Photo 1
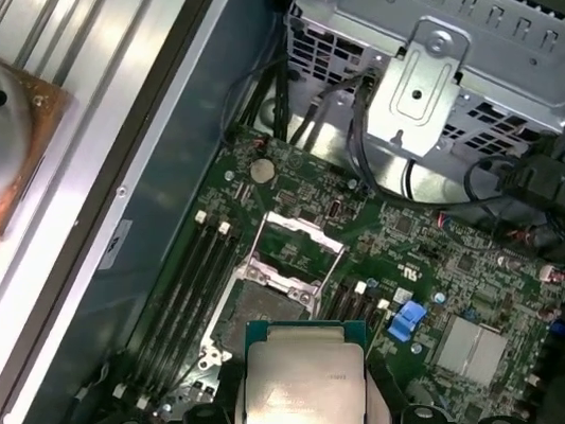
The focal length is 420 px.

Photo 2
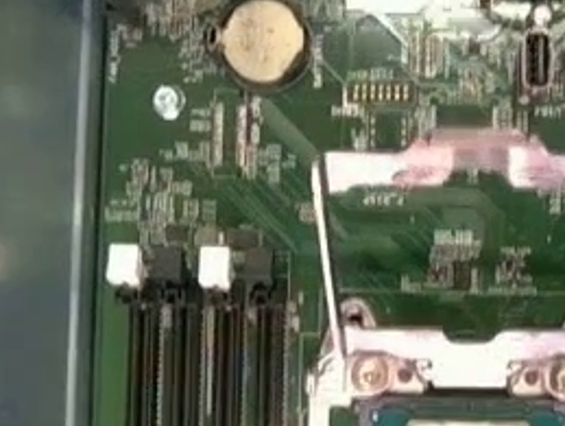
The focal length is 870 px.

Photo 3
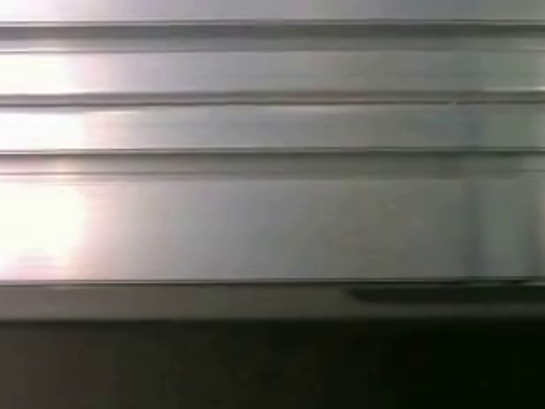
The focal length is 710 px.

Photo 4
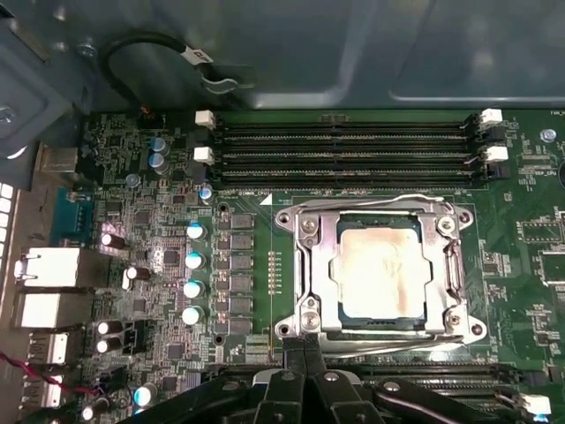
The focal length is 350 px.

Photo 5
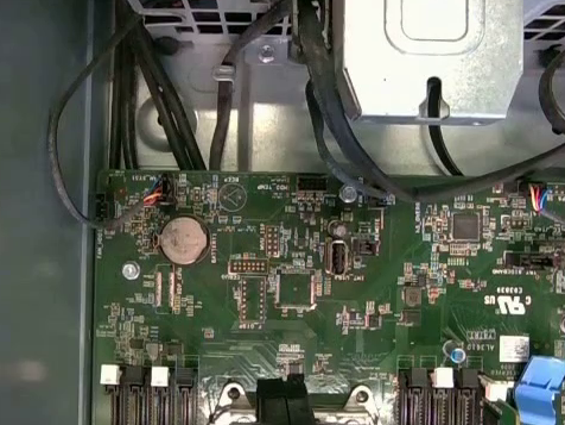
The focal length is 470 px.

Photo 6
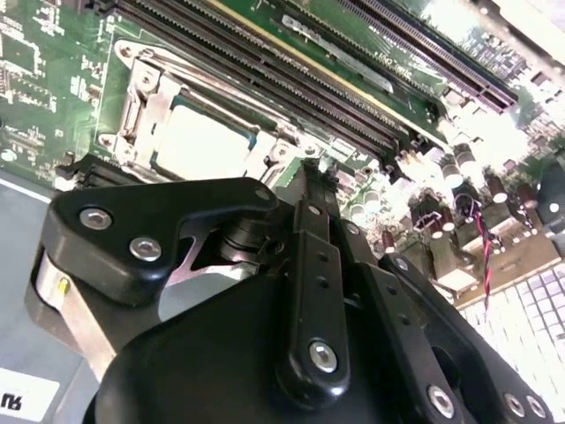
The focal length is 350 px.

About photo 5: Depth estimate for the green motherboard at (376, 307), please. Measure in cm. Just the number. 20.9
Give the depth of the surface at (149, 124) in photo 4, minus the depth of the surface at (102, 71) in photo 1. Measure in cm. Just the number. -17.9
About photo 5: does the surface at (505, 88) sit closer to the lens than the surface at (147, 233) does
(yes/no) Yes
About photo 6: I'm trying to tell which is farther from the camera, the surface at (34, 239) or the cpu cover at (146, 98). surface at (34, 239)
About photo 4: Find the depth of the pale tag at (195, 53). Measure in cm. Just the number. 15.5
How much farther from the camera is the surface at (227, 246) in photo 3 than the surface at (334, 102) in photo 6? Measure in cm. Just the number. 7.4
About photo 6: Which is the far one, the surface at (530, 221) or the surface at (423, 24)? surface at (530, 221)
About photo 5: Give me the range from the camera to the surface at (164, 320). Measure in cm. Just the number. 20.5
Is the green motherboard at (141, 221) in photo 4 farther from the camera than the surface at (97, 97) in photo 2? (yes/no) No
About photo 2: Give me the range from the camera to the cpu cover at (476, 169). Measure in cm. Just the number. 20.4
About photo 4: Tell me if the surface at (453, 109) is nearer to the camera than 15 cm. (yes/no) No
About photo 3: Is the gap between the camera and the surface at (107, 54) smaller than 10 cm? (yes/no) No
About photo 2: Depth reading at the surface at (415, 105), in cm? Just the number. 20.9
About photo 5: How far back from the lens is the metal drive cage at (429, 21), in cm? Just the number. 12.6
